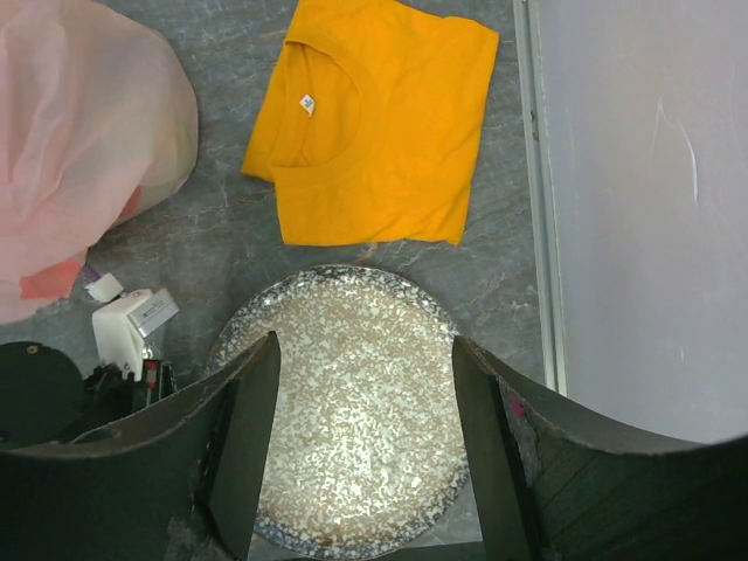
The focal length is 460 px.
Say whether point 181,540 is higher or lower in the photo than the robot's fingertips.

Lower

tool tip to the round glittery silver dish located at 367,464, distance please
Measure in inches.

~13.4 in

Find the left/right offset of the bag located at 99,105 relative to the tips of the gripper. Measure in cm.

Left 18.5 cm

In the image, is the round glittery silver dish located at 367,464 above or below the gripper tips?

Below

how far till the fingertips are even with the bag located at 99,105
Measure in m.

~0.216 m

